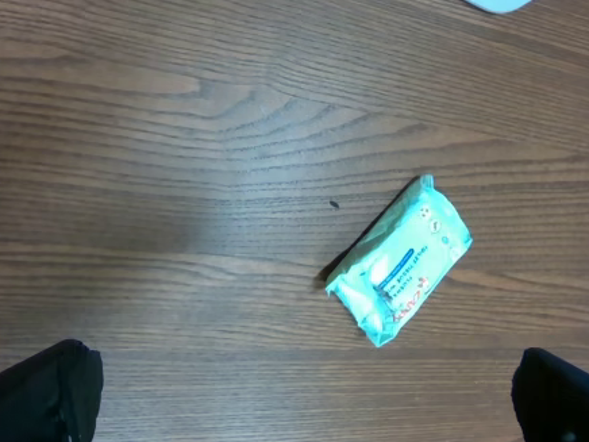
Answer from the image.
Prompt: which way to nudge the arm for the crinkly green-and-blue plastic packet, left or right
Response: right

Prompt: Question for the scene: gripper goes 100 mm ahead in its facing direction — is the crinkly green-and-blue plastic packet still beyond it? Yes or no?
Response: yes

